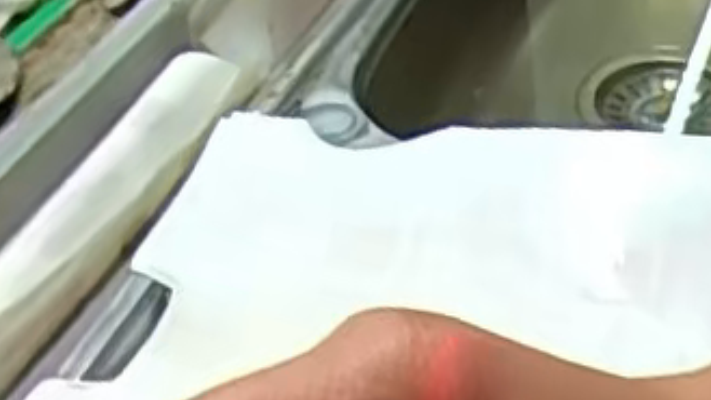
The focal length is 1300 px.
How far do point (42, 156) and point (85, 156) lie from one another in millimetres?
20

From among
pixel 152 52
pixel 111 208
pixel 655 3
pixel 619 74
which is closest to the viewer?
pixel 111 208

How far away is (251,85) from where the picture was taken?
0.729 meters

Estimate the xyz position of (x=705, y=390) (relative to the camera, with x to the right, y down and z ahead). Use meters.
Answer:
(0.064, 0.035, 0.235)

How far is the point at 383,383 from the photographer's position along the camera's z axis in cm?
19.7

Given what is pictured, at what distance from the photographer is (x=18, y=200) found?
629 mm

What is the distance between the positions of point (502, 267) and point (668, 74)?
0.279m

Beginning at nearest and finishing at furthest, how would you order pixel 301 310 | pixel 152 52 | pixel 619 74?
pixel 301 310, pixel 152 52, pixel 619 74

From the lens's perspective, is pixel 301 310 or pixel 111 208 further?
pixel 111 208

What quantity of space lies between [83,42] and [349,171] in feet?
0.781

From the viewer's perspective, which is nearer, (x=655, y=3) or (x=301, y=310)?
(x=301, y=310)

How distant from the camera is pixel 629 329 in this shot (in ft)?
1.713

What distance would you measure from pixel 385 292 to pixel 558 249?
7.6cm

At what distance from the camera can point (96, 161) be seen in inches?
25.51

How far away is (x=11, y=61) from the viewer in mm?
733

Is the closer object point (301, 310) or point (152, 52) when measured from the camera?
point (301, 310)

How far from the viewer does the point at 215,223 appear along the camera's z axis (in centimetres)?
60.2

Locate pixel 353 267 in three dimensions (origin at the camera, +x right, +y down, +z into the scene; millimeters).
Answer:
(0, 29, 569)

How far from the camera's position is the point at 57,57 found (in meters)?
0.763

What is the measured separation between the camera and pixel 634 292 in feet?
1.724

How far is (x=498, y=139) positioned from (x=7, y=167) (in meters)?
0.225

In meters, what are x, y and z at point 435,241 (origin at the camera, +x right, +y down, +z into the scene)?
(0.035, 0.018, 0.574)
